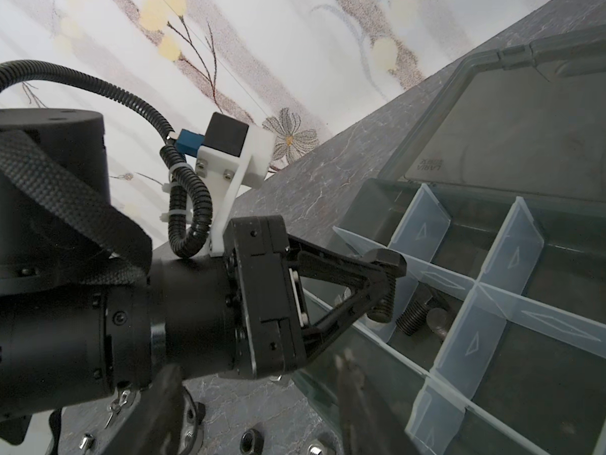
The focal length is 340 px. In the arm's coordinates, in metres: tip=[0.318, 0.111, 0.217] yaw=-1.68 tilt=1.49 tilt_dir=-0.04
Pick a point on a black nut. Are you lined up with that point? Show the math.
Black nut: at (251, 441)
Where the gripper would land, going straight down: below the image
Error right in the image ≈ -0.201 m
Error up in the image ≈ 0.104 m
Image right, in the arm's axes = (cos(yaw), sin(yaw)) = (cos(-1.68), sin(-1.68)) = (-0.109, -0.994)
Image up, in the arm's axes = (-sin(yaw), cos(yaw)) = (0.994, -0.109)
Move = error right × image right + error up × image up = -0.201 × (-0.109, -0.994) + 0.104 × (0.994, -0.109) = (0.125, 0.188) m
Target = tip + move = (0.318, 0.111) + (0.125, 0.188) = (0.443, 0.299) m
Distance to move = √(0.125² + 0.188²) = 0.226 m
Lined up (within 0.02 m)? 0.226 ≥ 0.02, so no
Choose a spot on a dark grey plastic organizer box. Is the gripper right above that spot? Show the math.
Dark grey plastic organizer box: at (573, 115)
Where the gripper would land, going straight down: below the image
Error right in the image ≈ 0.185 m
Error up in the image ≈ 0.220 m
Image right, in the arm's axes = (cos(yaw), sin(yaw)) = (cos(-1.68), sin(-1.68)) = (-0.109, -0.994)
Image up, in the arm's axes = (-sin(yaw), cos(yaw)) = (0.994, -0.109)
Move = error right × image right + error up × image up = 0.185 × (-0.109, -0.994) + 0.220 × (0.994, -0.109) = (0.199, -0.208) m
Target = tip + move = (0.318, 0.111) + (0.199, -0.208) = (0.517, -0.097) m
Distance to move = √(0.199² + (-0.208)²) = 0.288 m
Lined up (within 0.02 m)? 0.288 ≥ 0.02, so no
